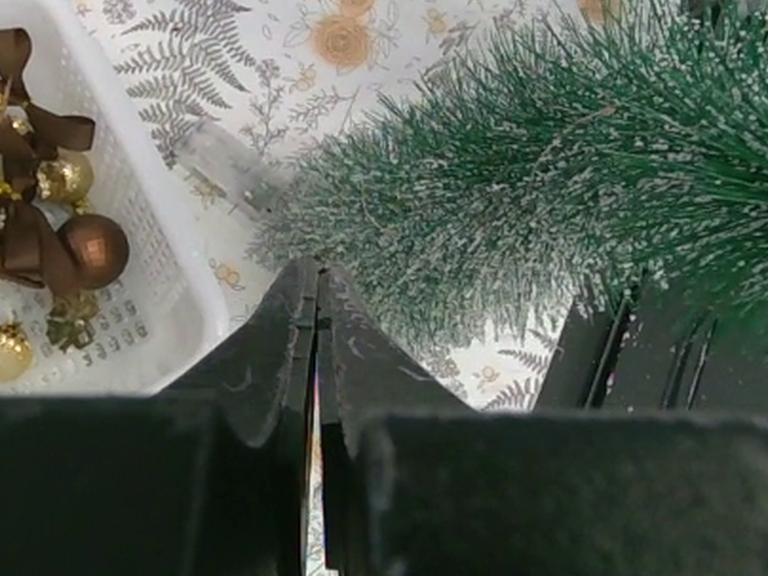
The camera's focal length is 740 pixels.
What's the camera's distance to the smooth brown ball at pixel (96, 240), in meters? The depth is 0.447 meters.
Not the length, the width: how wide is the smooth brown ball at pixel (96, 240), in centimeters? 3.3 centimeters, roughly.
